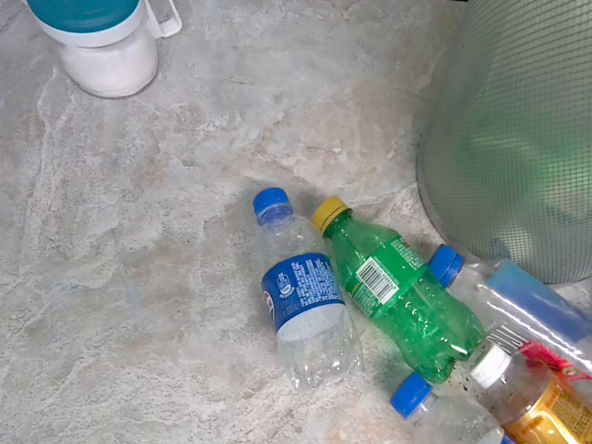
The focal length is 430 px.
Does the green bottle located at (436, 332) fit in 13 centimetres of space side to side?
yes
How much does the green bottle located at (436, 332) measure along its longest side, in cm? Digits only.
15.6
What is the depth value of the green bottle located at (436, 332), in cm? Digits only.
31.6
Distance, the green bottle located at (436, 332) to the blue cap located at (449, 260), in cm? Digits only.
6.4
